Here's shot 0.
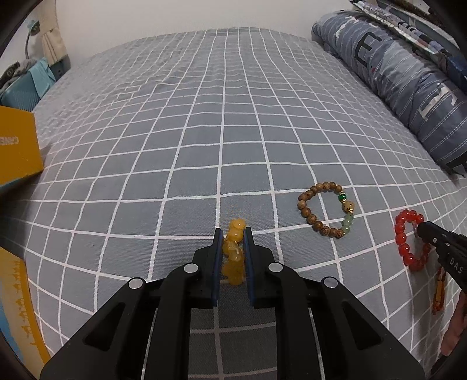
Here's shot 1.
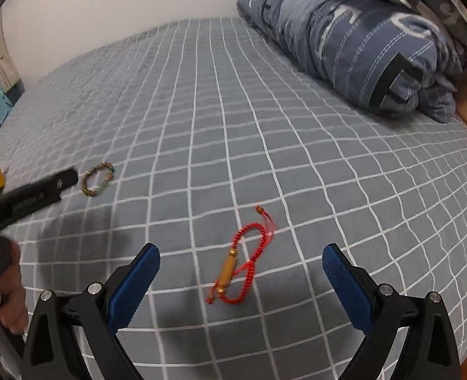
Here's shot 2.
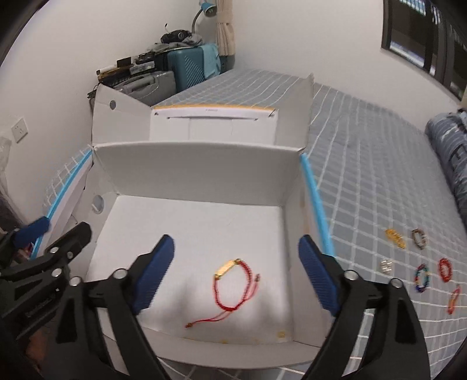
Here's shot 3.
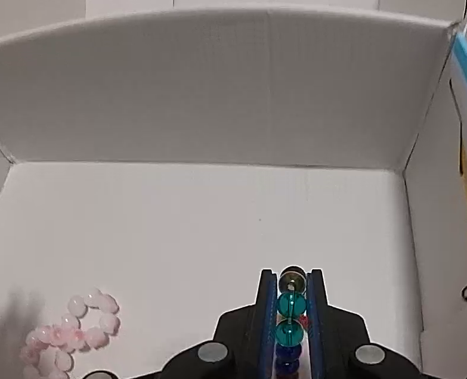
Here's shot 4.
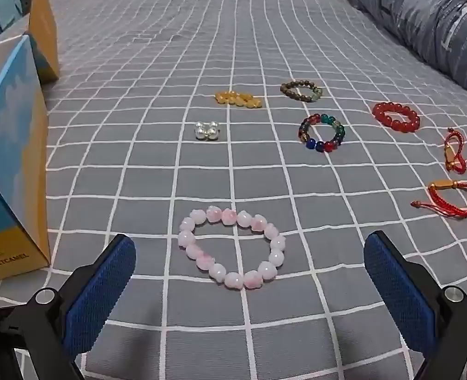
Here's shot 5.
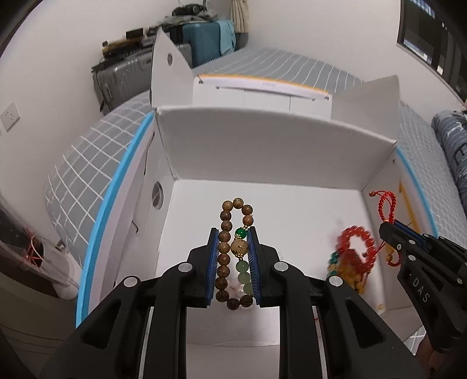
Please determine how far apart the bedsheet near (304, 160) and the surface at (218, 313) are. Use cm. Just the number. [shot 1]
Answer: 19.3
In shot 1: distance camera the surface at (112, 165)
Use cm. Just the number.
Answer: 26.5
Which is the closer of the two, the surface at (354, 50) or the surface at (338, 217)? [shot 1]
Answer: surface at (338, 217)
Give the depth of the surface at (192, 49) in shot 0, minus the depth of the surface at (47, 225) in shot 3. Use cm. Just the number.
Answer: 24.2
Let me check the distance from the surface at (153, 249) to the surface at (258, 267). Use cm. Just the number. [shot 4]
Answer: 7.5
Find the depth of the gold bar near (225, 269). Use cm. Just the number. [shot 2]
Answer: 22.7
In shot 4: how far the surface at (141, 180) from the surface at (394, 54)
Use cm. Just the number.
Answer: 70.8
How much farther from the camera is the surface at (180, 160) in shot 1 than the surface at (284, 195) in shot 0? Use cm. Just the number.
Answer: 9.8
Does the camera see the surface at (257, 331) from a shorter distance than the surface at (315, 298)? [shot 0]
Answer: No
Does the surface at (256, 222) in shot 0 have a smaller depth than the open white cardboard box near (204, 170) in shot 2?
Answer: Yes
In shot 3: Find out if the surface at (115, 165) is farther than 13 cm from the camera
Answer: Yes
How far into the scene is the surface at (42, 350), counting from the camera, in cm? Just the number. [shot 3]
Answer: 19.0
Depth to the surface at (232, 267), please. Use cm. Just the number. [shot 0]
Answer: 10.5
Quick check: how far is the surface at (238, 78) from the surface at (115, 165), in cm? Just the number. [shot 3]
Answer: 12.8
